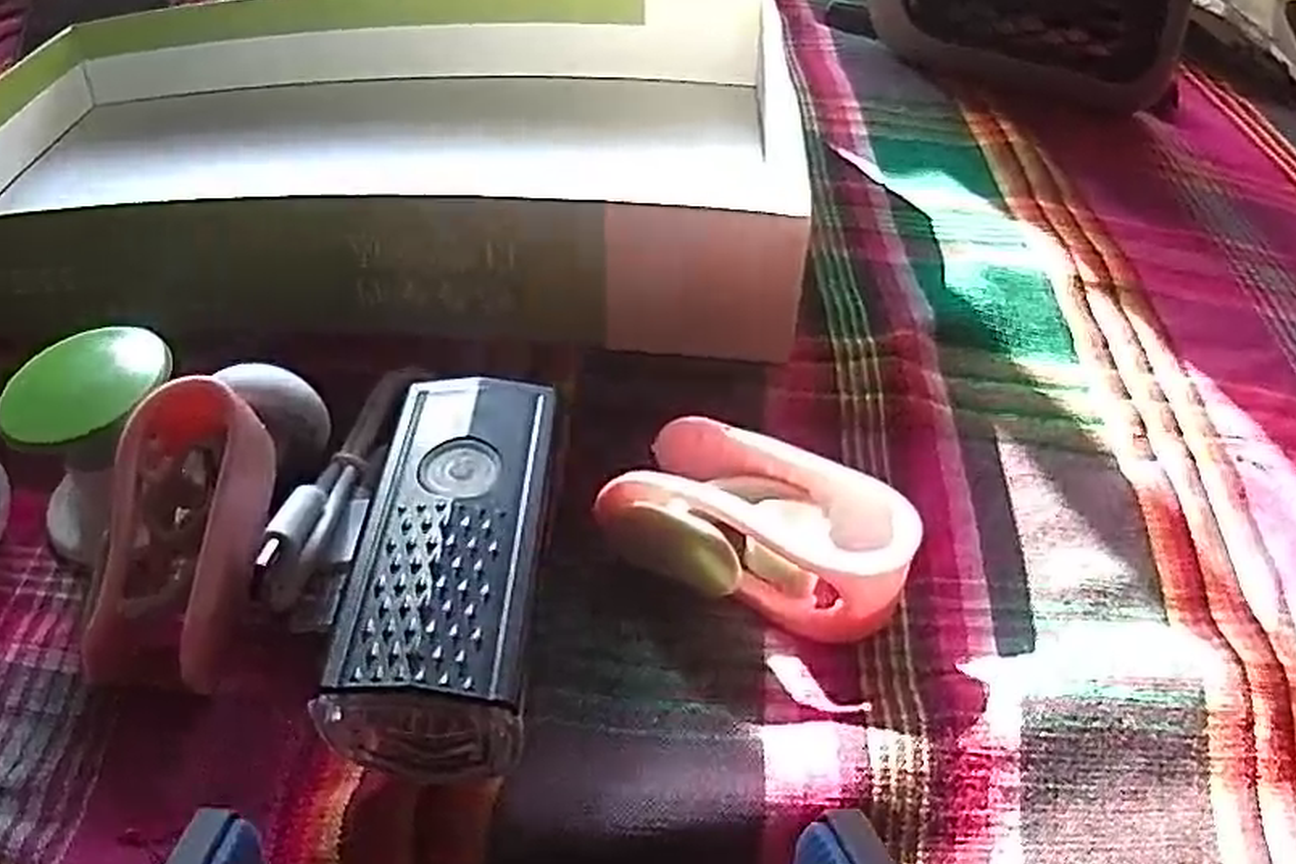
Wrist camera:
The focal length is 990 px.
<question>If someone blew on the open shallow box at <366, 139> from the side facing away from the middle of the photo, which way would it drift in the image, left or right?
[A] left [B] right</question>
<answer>[B] right</answer>
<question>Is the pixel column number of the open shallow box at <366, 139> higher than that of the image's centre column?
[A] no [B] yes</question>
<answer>[A] no</answer>
